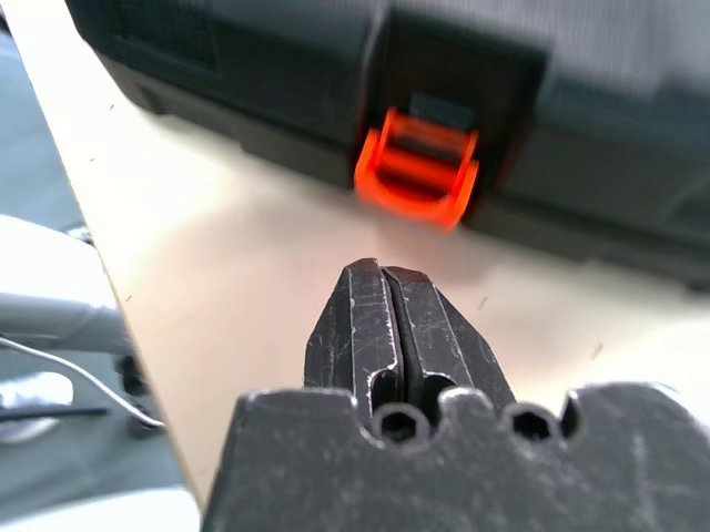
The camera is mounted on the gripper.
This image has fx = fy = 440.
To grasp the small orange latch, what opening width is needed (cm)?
roughly 2.9 centimeters
